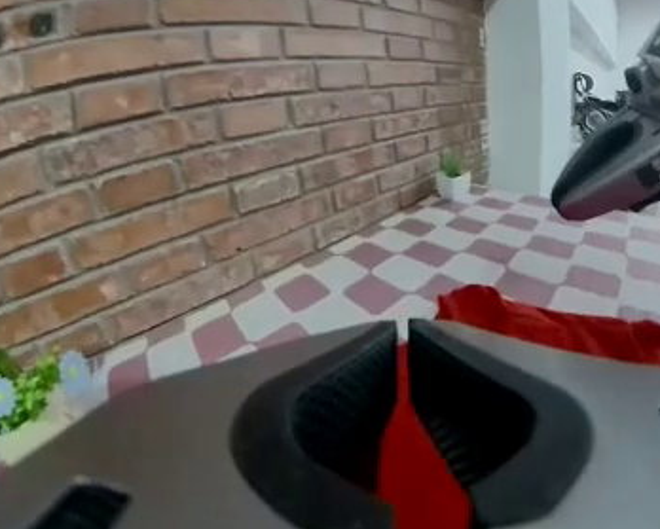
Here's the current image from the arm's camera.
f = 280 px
The estimated depth of the spot at pixel (298, 122) from the camera is 45.2 centimetres.
The distance between the lens and the spot at pixel (539, 291) is 34.7 centimetres.
The estimated depth of the spot at pixel (241, 302) from the camera is 47.9 centimetres.
From where the picture was taken, the spot at pixel (605, 243) is about 37.3 centimetres away.
The spot at pixel (258, 292) sits 49.3 centimetres from the camera.
Relative to the camera, the spot at pixel (528, 33) sits at a depth of 52.3 centimetres.
